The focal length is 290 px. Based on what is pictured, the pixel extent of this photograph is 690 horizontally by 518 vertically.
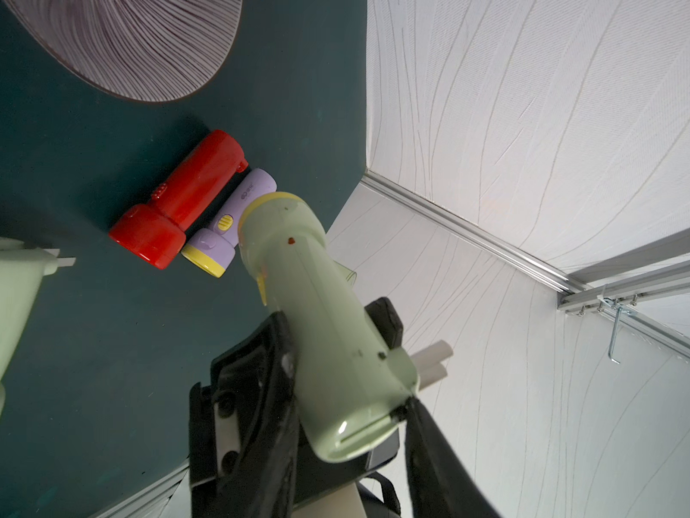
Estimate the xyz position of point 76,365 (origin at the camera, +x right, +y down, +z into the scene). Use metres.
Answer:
(-0.236, 0.088, 0.265)

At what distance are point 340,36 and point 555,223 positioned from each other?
0.489m

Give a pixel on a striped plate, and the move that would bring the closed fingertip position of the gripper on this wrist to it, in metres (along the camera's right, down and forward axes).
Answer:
[132, 45], offset (-0.121, -0.158, 0.064)

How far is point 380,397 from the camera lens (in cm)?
8.3

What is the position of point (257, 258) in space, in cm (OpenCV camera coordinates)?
(-4.1, 0.0, 13.8)

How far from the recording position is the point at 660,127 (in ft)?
1.050

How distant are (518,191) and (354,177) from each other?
1.126 ft

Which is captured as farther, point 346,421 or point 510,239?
point 510,239

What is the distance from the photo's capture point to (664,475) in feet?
1.844

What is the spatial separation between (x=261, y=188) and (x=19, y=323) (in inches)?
8.29

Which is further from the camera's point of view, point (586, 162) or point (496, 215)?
point (496, 215)

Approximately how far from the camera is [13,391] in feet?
0.744

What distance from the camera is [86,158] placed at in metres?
0.193

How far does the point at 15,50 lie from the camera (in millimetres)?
144

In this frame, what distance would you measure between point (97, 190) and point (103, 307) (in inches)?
4.14

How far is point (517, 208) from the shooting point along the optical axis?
0.569 m

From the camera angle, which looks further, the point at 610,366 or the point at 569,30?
the point at 610,366

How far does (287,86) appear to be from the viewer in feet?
1.071
